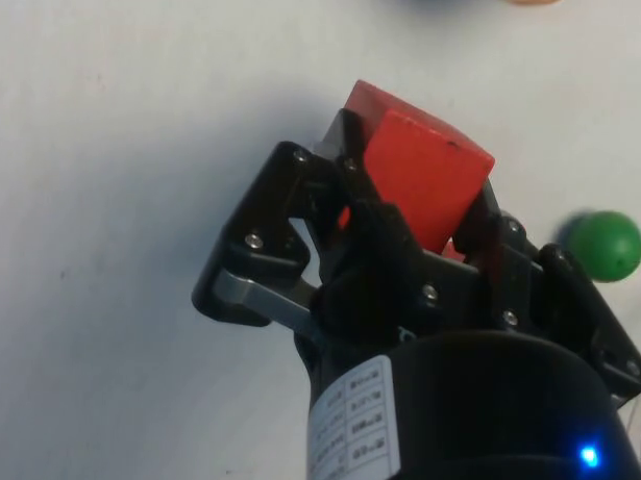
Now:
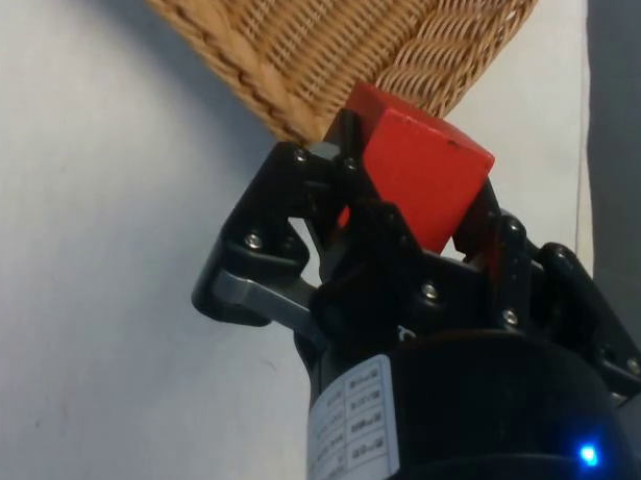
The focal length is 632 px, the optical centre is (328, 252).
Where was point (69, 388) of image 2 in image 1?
[111, 239]
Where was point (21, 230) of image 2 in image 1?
[66, 14]
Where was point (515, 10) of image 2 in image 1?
out of view
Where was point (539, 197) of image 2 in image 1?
out of view
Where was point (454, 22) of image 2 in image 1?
out of view
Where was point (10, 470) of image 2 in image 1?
[30, 331]
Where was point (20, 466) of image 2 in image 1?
[42, 328]
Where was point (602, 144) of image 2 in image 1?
out of view
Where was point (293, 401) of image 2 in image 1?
hidden
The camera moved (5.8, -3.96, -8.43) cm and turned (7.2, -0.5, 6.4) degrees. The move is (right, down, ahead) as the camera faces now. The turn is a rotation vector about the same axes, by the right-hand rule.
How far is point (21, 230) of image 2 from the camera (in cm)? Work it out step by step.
Same point in image 1: (66, 14)
Lens distortion: small
Without the rotation = (66, 14) rotated by (-7.2, 0.5, -6.4) degrees = (62, 130)
Parallax in y = 130 - 230 = -100 px
Pixels from centre = 130 - 252 = -122 px
Depth = (focal length × move down - pixels from centre × move ahead) / parallax = (632 × (-3.96) - (-122) × (-8.43)) / (-100) = (-2502.72 - 1028.46) / (-100) = -3531.18 / (-100) = 35.3 cm
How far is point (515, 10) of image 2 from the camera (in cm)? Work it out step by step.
Same point in image 1: out of view, so can't triangulate
Depth ≈ 37.5 cm
